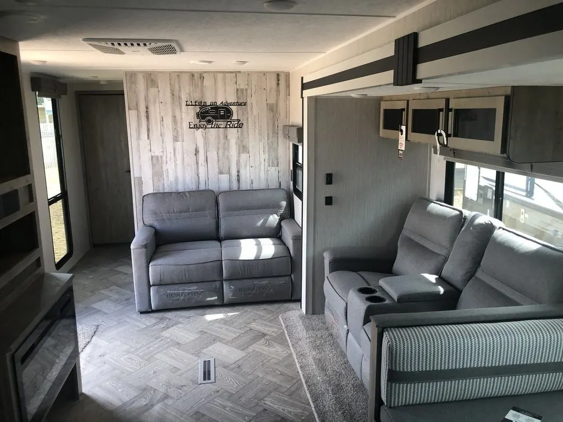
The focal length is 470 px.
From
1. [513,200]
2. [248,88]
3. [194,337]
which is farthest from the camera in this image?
[248,88]

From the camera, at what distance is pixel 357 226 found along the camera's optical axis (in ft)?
13.1

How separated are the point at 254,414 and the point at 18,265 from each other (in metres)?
1.56

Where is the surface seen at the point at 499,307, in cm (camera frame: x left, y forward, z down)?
(-104, 224, 46)

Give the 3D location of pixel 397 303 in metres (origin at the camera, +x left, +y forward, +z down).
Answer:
(-0.70, 2.84, 0.56)

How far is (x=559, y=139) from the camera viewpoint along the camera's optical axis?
7.02ft

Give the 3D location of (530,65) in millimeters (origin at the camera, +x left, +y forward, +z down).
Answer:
(-652, 1231, -381)

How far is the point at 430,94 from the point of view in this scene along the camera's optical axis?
115 inches

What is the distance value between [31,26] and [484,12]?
1832mm

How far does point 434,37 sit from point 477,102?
86cm

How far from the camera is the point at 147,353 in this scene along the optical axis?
3516 mm

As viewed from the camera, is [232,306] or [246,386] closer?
[246,386]

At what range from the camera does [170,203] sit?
469 centimetres

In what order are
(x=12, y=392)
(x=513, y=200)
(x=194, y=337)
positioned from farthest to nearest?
(x=194, y=337) → (x=513, y=200) → (x=12, y=392)

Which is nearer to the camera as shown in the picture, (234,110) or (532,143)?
(532,143)

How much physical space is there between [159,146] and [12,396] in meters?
3.22

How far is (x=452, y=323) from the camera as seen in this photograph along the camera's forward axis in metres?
2.02

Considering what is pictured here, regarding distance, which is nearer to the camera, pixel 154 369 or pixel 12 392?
pixel 12 392

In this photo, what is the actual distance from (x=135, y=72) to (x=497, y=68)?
4085mm

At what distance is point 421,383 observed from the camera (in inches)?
75.3

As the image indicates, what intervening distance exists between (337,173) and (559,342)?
222cm

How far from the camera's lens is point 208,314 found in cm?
417

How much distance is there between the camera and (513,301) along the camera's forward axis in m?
2.38
